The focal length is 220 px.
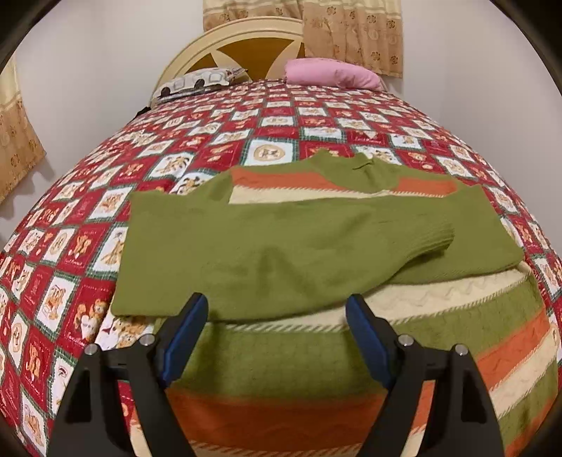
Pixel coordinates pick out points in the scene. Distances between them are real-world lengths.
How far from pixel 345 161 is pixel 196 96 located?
1202 millimetres

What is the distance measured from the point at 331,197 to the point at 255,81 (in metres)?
1.481

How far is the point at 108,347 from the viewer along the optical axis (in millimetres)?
127

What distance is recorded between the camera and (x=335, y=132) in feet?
1.192

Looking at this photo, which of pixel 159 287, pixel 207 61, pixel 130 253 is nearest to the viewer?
pixel 159 287

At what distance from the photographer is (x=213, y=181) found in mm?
264

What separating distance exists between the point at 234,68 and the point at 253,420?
1.655m

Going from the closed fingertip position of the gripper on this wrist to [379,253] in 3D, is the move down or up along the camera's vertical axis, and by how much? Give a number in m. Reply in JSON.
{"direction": "up", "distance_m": 0.024}

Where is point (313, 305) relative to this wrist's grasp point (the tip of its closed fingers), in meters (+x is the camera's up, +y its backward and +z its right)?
(-0.009, -0.006, 0.026)

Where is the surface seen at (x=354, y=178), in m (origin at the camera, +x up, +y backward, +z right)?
(0.080, -0.261, 0.105)

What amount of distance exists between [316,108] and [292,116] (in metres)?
0.114

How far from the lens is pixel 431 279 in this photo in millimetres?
144

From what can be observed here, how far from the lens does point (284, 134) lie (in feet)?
1.174

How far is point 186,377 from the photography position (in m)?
0.108

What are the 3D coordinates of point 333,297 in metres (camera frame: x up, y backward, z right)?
(-0.039, -0.137, 0.040)

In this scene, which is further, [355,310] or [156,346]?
[355,310]

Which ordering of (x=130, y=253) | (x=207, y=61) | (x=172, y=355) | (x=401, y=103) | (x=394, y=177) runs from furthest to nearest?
(x=207, y=61) → (x=401, y=103) → (x=394, y=177) → (x=130, y=253) → (x=172, y=355)

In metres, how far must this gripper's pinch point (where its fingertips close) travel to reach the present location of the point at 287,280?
0.017

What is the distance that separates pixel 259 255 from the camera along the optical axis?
155mm

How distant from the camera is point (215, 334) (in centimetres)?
13.0

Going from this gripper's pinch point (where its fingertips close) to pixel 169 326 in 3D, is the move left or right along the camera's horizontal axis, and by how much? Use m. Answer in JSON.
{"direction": "left", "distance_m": 0.046}

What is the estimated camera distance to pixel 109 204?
28.2 cm

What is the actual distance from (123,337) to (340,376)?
16.9 centimetres

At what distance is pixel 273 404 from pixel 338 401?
3.8 cm

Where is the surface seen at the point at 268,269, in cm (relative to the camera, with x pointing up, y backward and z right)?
(-2.0, -14.7, -0.4)

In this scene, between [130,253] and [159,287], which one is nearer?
[159,287]

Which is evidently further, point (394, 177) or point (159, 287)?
point (394, 177)
